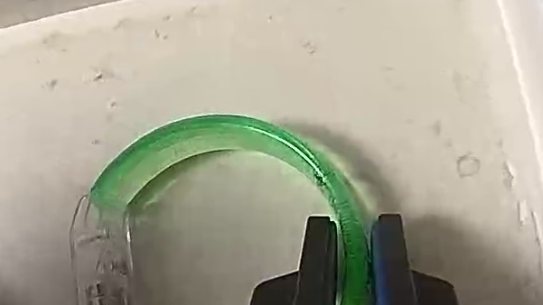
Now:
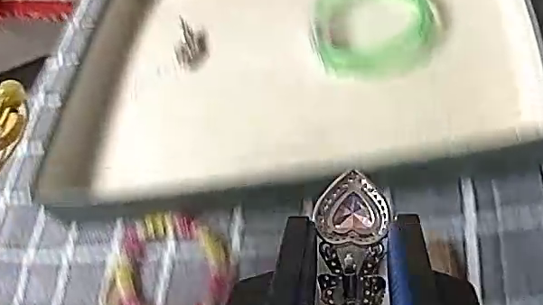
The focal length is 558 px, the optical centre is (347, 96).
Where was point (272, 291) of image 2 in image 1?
on the gripper
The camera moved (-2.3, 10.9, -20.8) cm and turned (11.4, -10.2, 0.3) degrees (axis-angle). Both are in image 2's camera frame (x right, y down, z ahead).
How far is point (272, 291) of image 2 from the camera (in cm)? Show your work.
Match in image 1: it moves with the camera, so can't triangulate
Depth: about 8.9 cm
